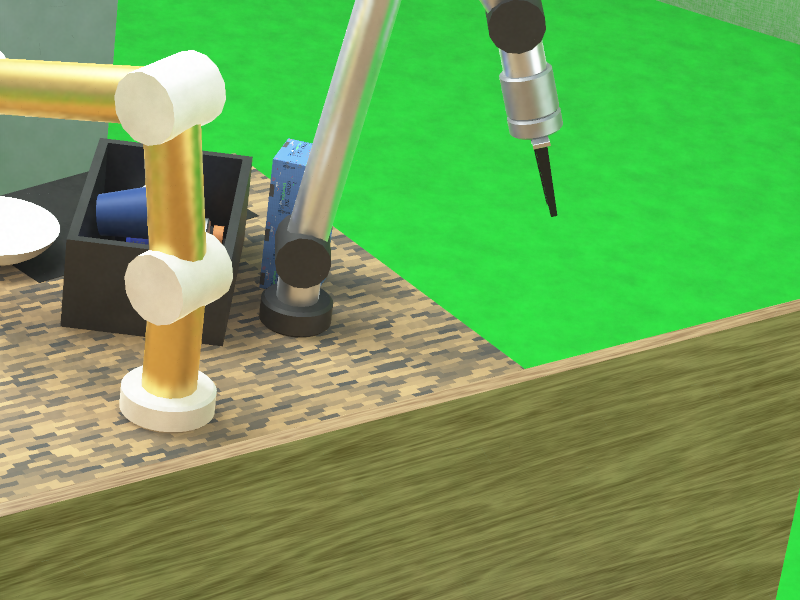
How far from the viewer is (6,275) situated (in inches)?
137.77

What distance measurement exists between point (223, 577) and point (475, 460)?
295 mm

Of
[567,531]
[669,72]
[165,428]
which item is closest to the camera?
[567,531]

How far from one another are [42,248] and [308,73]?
99.07 inches

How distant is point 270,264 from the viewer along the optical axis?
11.585 feet

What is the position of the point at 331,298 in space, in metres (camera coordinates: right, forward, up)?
(-0.086, 3.478, 0.002)

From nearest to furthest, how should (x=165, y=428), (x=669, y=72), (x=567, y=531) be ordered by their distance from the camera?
(x=567, y=531)
(x=165, y=428)
(x=669, y=72)

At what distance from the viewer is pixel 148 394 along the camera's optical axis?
126.28 inches

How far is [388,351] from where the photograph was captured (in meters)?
3.441

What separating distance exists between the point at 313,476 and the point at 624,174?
3151mm

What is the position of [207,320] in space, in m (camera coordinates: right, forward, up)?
(-0.235, 3.385, -0.025)

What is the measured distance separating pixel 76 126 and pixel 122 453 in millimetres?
1121

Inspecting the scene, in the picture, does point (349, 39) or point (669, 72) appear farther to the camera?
point (669, 72)

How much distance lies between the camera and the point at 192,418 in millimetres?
3201

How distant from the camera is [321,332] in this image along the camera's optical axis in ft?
11.335

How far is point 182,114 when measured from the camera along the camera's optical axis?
3041 millimetres

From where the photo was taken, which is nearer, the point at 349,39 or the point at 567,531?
the point at 567,531

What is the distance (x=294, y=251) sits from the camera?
11.134 ft

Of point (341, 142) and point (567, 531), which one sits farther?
point (341, 142)

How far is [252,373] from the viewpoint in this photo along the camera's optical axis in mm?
3352

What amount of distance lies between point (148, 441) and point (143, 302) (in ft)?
0.535

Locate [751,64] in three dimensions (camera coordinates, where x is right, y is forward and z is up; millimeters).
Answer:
(799, 6313, 535)

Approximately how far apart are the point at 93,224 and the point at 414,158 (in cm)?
215.6
